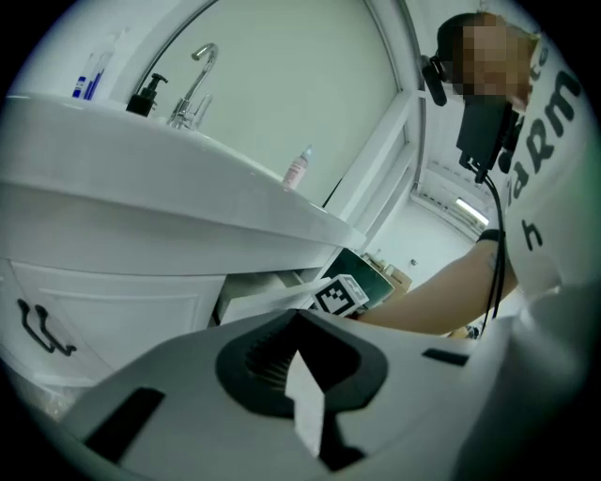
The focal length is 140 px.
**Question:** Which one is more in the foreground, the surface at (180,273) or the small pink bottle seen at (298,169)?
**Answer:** The surface at (180,273).

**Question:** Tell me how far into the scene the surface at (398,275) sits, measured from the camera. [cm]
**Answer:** 224.6 cm.

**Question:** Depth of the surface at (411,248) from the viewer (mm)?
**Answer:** 3164 mm.

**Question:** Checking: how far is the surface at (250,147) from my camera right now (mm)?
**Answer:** 661 mm.

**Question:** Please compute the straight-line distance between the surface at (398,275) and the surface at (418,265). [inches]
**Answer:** 60.2 in.

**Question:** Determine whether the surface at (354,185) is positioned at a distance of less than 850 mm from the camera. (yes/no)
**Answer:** No.

